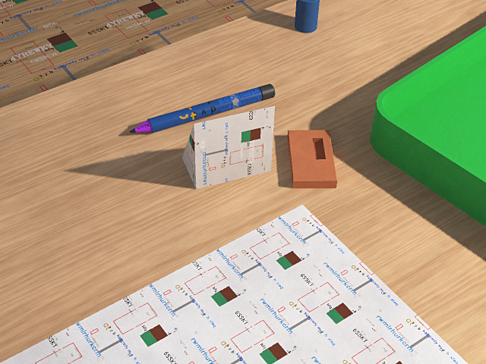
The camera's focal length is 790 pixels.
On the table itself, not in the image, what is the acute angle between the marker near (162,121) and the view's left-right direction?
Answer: 26 degrees
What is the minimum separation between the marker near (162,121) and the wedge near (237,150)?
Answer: 38 millimeters
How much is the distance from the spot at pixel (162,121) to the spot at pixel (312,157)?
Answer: 139 millimeters
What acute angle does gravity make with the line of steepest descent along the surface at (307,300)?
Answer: 90 degrees
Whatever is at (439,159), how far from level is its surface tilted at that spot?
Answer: 90 degrees
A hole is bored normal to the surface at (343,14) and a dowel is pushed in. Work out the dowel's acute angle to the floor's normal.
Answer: 0 degrees
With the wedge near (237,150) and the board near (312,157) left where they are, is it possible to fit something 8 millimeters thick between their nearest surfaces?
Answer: Yes
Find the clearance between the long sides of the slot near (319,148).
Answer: 9 millimeters
